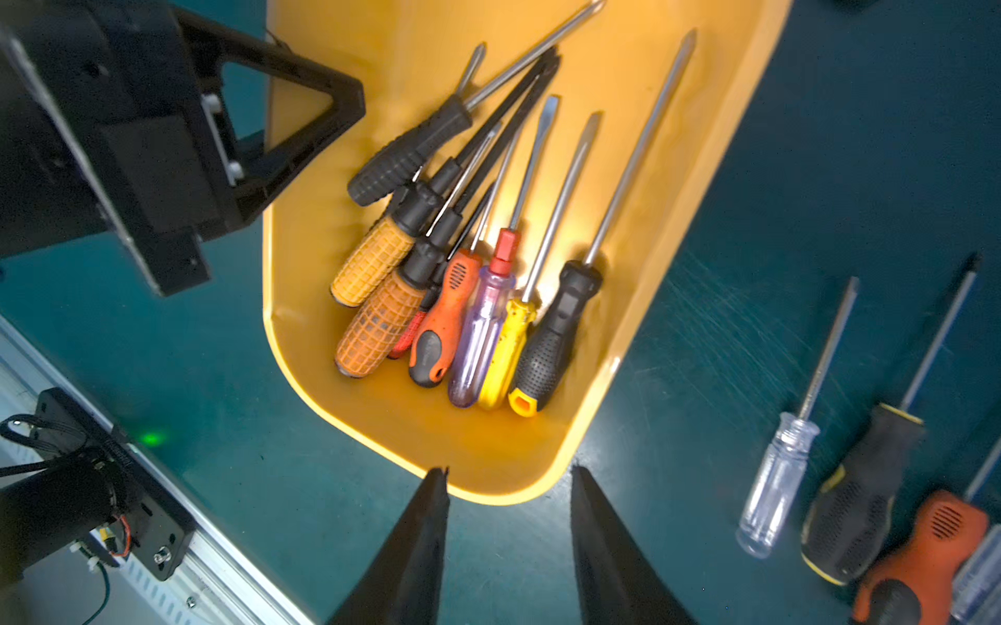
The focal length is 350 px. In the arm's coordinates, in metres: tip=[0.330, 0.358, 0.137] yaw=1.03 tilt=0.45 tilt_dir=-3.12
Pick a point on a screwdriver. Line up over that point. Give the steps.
Screwdriver: pixel (544, 361)
Spot straight below the gripper: (543, 390)
Gap right in the image ≈ 0.001 m
Gap up in the image ≈ 0.016 m
Image right, in the arm's axes = (cos(yaw), sin(yaw)) = (cos(1.03), sin(1.03)) = (0.515, 0.857)
Image up, in the arm's axes = (-sin(yaw), cos(yaw)) = (-0.857, 0.515)
Move = gap right × image right + gap up × image up = 0.001 × (0.515, 0.857) + 0.016 × (-0.857, 0.515) = (-0.013, 0.009) m
New position = tip + move = (0.330, 0.358) + (-0.013, 0.009) = (0.317, 0.367) m
Distance to move = √((-0.013)² + 0.009²) = 0.016 m
Already lined up (within 0.02 m)? 0.016 < 0.02, so yes
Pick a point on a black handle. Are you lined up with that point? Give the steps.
Black handle: pixel (391, 167)
Spot straight below the gripper: (543, 390)
Gap right in the image ≈ -0.076 m
Gap up in the image ≈ 0.107 m
Image right, in the arm's axes = (cos(yaw), sin(yaw)) = (cos(1.03), sin(1.03)) = (0.515, 0.857)
Image up, in the arm's axes = (-sin(yaw), cos(yaw)) = (-0.857, 0.515)
Move = gap right × image right + gap up × image up = -0.076 × (0.515, 0.857) + 0.107 × (-0.857, 0.515) = (-0.131, -0.010) m
New position = tip + move = (0.330, 0.358) + (-0.131, -0.010) = (0.199, 0.348) m
Distance to move = √((-0.131)² + (-0.010)²) = 0.131 m
Lined up (within 0.02 m)? 0.131 ≥ 0.02, so no
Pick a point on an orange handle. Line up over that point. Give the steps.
Orange handle: pixel (436, 344)
Spot straight below the gripper: (543, 390)
Gap right in the image ≈ -0.060 m
Gap up in the image ≈ 0.021 m
Image right, in the arm's axes = (cos(yaw), sin(yaw)) = (cos(1.03), sin(1.03)) = (0.515, 0.857)
Image up, in the arm's axes = (-sin(yaw), cos(yaw)) = (-0.857, 0.515)
Move = gap right × image right + gap up × image up = -0.060 × (0.515, 0.857) + 0.021 × (-0.857, 0.515) = (-0.049, -0.041) m
New position = tip + move = (0.330, 0.358) + (-0.049, -0.041) = (0.281, 0.317) m
Distance to move = √((-0.049)² + (-0.041)²) = 0.064 m
Already lined up (within 0.02 m)? 0.064 ≥ 0.02, so no
